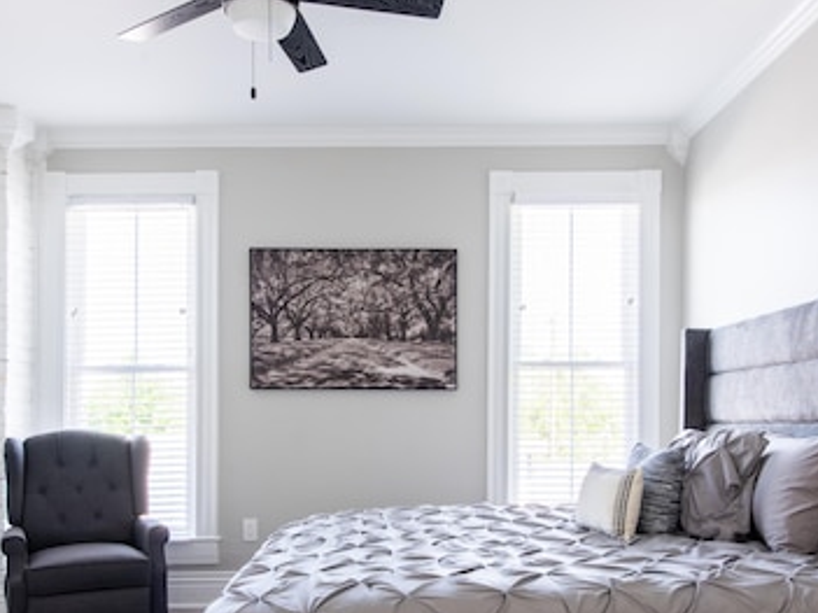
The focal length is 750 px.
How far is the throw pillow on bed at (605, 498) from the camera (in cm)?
280.5
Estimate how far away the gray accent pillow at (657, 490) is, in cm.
281.8
